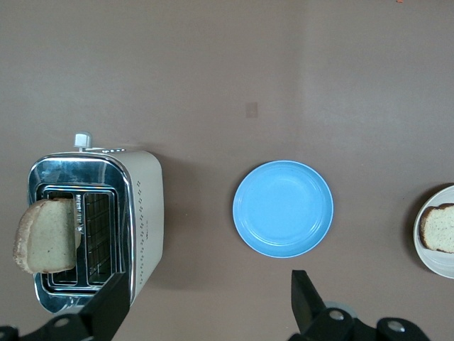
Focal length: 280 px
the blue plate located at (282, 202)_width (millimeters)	200
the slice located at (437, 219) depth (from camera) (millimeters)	544
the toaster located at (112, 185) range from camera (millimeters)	380
